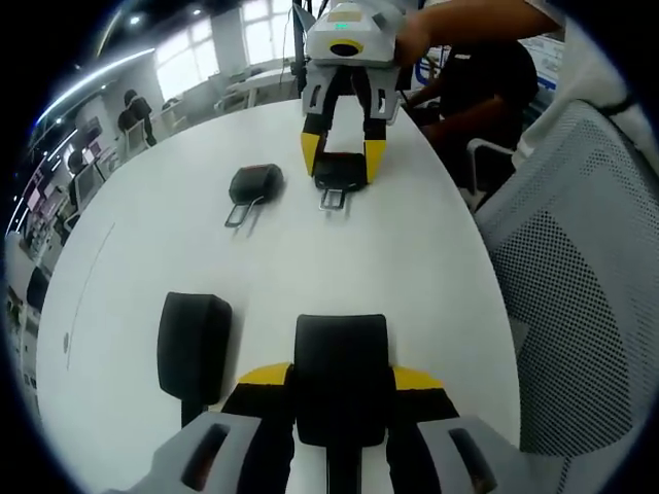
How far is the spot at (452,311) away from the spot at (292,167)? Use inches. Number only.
9
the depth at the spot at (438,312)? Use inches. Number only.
6
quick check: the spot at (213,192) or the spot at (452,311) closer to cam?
spot at (452,311)
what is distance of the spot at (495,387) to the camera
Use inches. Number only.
4
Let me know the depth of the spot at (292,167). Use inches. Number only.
10
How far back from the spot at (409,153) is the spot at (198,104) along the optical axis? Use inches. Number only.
54
